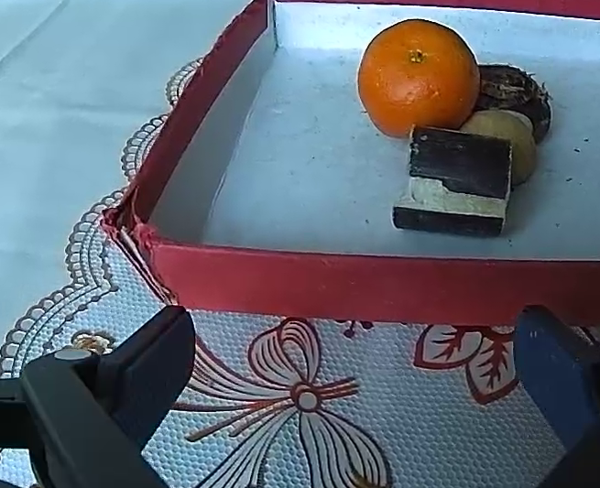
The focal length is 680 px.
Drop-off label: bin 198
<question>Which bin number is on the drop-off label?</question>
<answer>The drop-off label says bin 198.</answer>
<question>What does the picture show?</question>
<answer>A robot gripper faces a shallow red-edged box holding an orange citrus fruit and a few other small objects, on a patterned tablecloth.</answer>
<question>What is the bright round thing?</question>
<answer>It is an orange citrus fruit, like a mandarin.</answer>
<question>Does the point at x=460, y=183 fall at a range of less than 5 inches from the camera? Format: JSON</question>
<answer>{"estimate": false}</answer>
<question>Check whether the distance from the camera to the small tan fruit at x=506, y=140 is below 4 inches. Format: JSON</question>
<answer>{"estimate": false}</answer>
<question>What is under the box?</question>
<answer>A patterned tablecloth is under the box.</answer>
